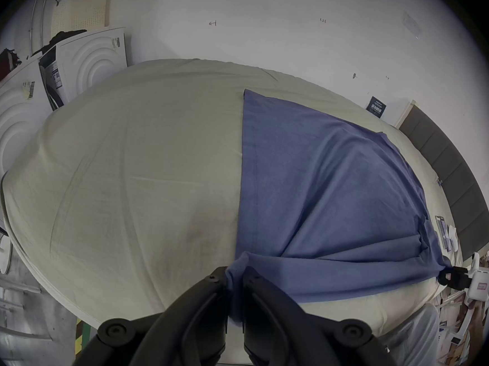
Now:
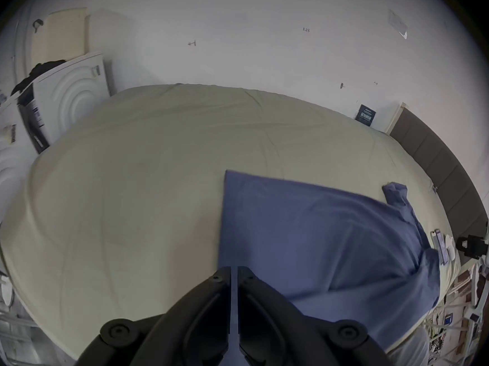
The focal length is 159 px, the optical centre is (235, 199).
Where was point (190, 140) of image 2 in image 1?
[213, 92]
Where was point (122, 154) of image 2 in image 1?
[146, 99]
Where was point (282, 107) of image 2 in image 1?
[297, 84]
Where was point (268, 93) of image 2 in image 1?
[283, 74]
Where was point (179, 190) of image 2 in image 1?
[203, 121]
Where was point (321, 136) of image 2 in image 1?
[332, 109]
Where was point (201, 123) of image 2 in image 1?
[223, 83]
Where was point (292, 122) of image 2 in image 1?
[306, 95]
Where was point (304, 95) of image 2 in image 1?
[318, 80]
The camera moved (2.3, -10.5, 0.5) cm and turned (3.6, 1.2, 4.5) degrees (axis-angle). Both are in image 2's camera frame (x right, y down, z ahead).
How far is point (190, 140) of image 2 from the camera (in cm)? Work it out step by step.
Same point in image 1: (213, 92)
Lens distortion: too large to triangulate
Estimated depth ≈ 35.3 cm
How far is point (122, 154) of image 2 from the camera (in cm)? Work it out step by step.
Same point in image 1: (146, 99)
Lens distortion: too large to triangulate
Estimated depth ≈ 30.5 cm
